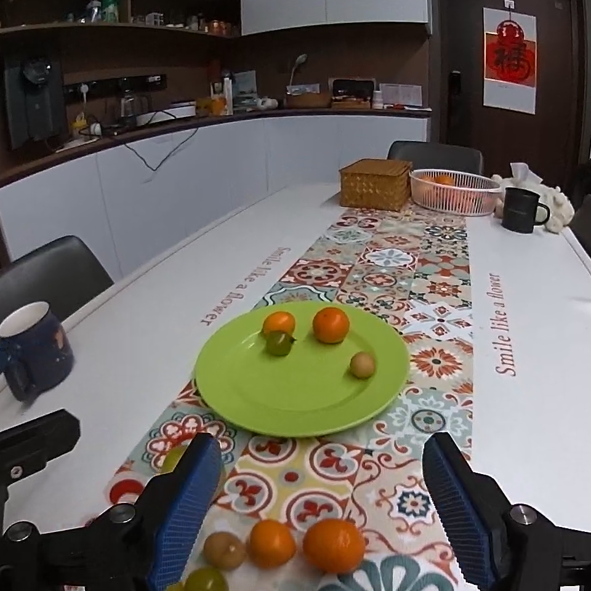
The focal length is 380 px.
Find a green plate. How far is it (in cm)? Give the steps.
Pixel: (301, 394)
Edge pixels: (195, 369), (408, 369)
Span in the image = 408 - 195 = 213 px
Real span ~ 21.4 cm
Depth = focal length * real span / span in the image = 380 * 21.4 / 213 = 38.2 cm
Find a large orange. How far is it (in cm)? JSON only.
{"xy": [332, 324], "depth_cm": 41.1}
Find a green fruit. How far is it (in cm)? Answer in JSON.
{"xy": [205, 588], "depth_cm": 18.9}
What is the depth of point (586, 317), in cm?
47.6
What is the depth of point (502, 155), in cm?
195.7
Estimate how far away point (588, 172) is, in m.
1.62
